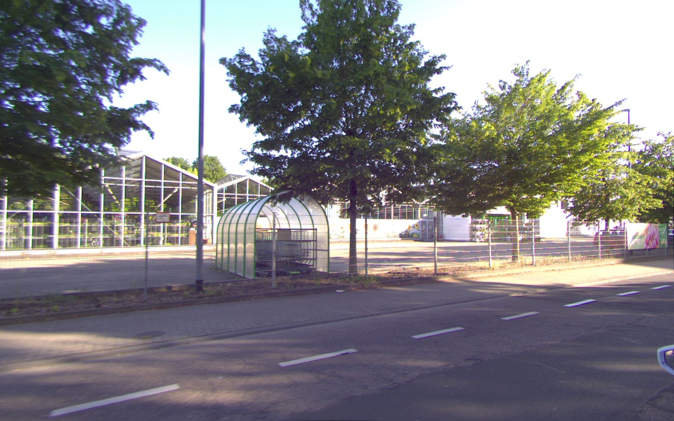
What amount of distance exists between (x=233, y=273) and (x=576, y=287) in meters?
9.21

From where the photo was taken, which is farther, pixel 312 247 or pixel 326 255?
pixel 312 247

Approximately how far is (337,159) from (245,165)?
2.72 metres

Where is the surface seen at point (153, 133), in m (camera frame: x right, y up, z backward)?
(-4.37, 1.81, -8.11)

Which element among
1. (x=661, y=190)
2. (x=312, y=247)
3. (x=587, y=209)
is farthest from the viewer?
(x=661, y=190)

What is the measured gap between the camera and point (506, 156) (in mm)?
11781

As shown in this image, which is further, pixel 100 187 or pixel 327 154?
pixel 327 154

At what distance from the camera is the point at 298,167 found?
818 centimetres

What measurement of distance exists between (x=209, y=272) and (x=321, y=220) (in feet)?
12.0

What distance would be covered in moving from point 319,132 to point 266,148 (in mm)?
1483

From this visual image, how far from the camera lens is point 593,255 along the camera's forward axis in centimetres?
1548

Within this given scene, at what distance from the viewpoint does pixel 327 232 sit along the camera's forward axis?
10.3 m

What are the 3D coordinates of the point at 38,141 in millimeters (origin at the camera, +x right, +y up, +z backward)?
(-5341, 1219, -6122)

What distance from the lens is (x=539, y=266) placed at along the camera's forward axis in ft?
41.8

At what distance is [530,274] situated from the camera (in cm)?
1089

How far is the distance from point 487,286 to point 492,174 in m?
4.27

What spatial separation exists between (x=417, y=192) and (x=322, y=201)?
3230mm

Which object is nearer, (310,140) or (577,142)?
(310,140)

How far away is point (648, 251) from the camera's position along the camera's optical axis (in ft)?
62.4

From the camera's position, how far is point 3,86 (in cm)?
488

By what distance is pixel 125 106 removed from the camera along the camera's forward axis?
7482 millimetres

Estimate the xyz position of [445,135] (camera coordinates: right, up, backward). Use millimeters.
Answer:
(3999, 2827, -13051)

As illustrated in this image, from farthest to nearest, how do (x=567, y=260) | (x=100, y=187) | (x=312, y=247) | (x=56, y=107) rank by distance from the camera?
1. (x=567, y=260)
2. (x=312, y=247)
3. (x=100, y=187)
4. (x=56, y=107)
